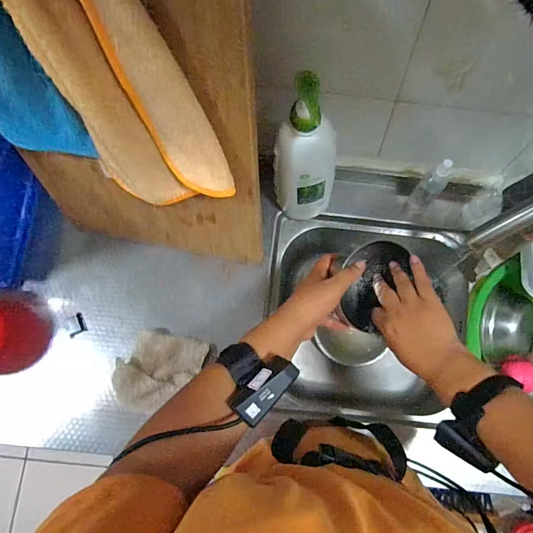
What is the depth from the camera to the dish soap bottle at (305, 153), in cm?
53.8
